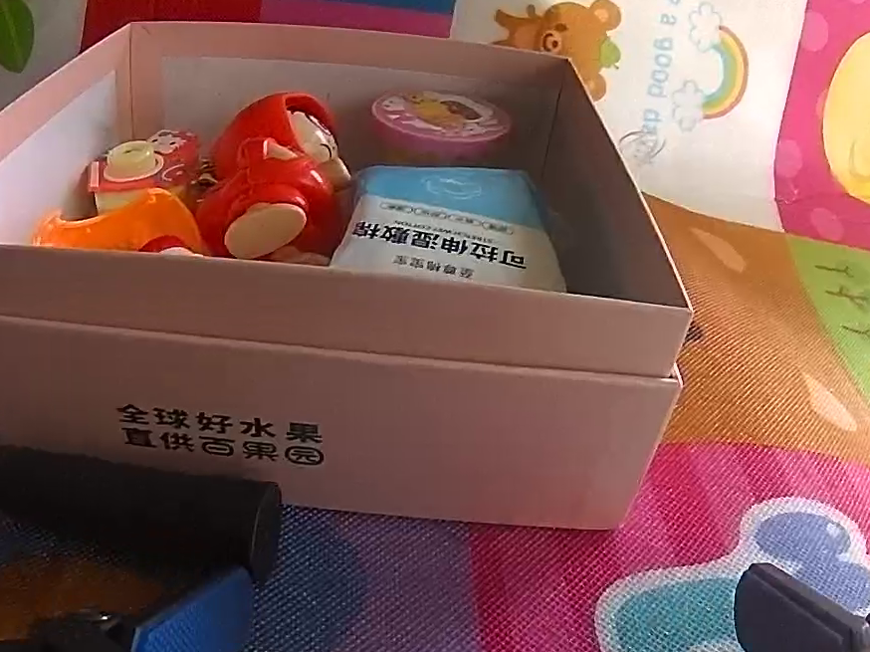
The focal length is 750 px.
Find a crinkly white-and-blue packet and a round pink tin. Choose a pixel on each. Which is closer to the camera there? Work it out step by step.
Crinkly white-and-blue packet: at (454, 230), depth ≈ 20.4 cm
Round pink tin: at (435, 123), depth ≈ 27.3 cm
Depths: 20.4 < 27.3
Answer: crinkly white-and-blue packet
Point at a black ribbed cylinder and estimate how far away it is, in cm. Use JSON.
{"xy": [135, 508], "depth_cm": 15.3}
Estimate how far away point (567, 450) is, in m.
0.171
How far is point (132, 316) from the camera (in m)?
0.143
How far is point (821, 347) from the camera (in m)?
0.329
